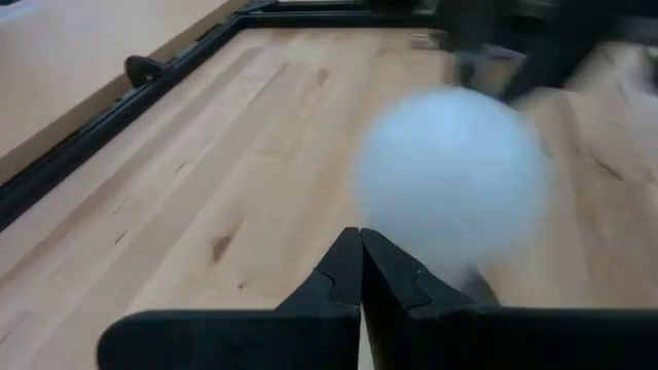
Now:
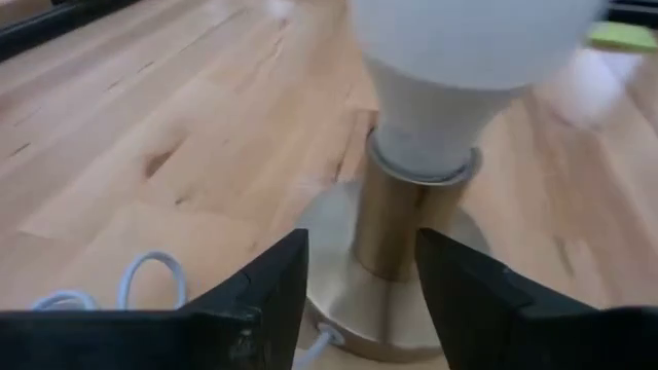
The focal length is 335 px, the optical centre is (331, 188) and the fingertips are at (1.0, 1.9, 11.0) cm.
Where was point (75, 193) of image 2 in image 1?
[157, 284]
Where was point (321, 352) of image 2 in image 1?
out of view
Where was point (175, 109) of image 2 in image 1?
[233, 188]
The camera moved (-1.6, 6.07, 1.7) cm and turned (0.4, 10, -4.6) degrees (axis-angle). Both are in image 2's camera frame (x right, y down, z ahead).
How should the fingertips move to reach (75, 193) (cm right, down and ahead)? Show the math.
Match in image 1: (157, 284)
Lens distortion: small
Corrected for the turn = (157, 284) rotated by (-0.4, -10, 4.6) degrees = (65, 280)
Shift in y = 280 - 193 = 87 px
Pixels from centre = 280 - 188 = 92 px
Depth = (focal length * move down - pixels from centre * move ahead) / shift = (335 * 6.07 - 92 * 1.7) / 87 = (2033.45 - 156.4) / 87 = 1877.05 / 87 = 21.6 cm
Right of the camera: about -16.8 cm
Down from the camera: about 0.4 cm
Offset = (right, down, depth) - fingertips = (-16.8, 0.4, 21.6) - (1.0, 1.9, 11.0) = (-17.8, -1.5, 10.6) cm
If I closed now, would that point be between the fingertips? no
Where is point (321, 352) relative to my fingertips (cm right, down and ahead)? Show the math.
Match in image 1: out of view, so can't triangulate
Depth: about 15.4 cm
Right of the camera = (x - centre x) * depth / focal length = (321 - 331) * 15.4 / 335 = -0.5 cm
Down from the camera = (y - centre y) * depth / focal length = (352 - 188) * 15.4 / 335 = 7.5 cm
Offset = (right, down, depth) - fingertips = (-0.5, 7.5, 15.4) - (1.0, 1.9, 11.0) = (-1.5, 5.6, 4.4) cm
If I closed now, would that point be between the fingertips? no
